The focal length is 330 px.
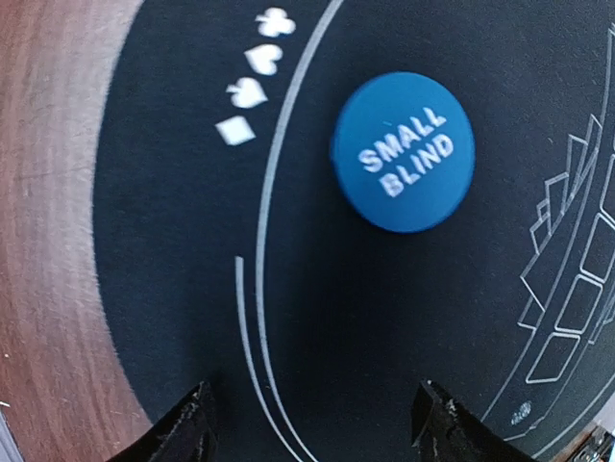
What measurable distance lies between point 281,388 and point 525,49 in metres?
0.16

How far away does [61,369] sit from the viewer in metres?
0.09

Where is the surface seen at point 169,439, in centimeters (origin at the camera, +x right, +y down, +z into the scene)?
(-3.3, 4.9, 6.0)

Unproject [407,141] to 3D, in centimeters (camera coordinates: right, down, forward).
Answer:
(2.8, -2.6, 9.1)

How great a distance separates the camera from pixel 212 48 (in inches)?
2.97

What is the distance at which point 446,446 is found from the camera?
0.07m

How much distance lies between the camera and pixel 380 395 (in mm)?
117

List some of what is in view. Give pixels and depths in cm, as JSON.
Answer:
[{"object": "black round mat", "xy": [365, 318], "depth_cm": 10.6}]

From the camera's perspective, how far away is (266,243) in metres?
0.09

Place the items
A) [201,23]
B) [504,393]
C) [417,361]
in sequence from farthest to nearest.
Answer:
[504,393] > [417,361] > [201,23]

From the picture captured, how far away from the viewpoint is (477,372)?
12.9 centimetres

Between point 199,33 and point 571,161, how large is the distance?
0.16 metres

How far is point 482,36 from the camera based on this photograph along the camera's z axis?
9.1cm

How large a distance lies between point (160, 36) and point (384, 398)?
0.484ft

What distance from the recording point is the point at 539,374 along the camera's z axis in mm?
148

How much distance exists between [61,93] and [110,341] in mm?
77

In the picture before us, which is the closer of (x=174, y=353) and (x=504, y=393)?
(x=174, y=353)

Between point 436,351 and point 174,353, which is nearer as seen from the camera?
point 174,353
